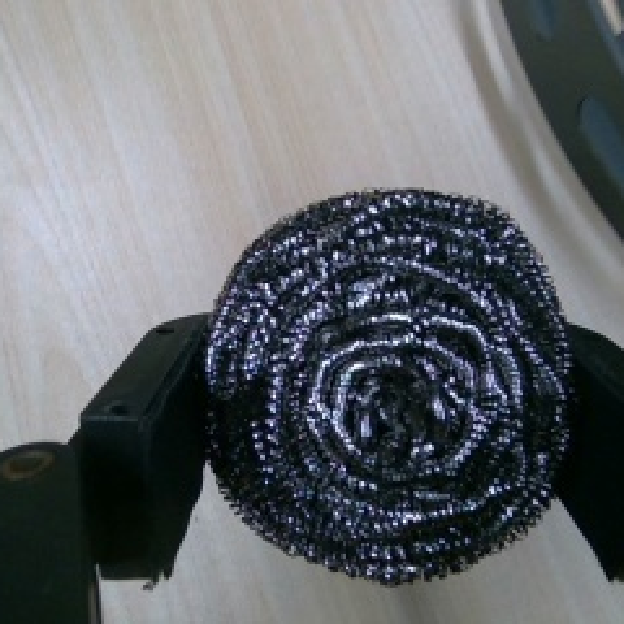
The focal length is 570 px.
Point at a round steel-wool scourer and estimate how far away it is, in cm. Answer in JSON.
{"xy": [388, 352], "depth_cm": 6.7}
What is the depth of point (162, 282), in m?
0.170
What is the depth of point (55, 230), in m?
0.172
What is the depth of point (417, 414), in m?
0.067
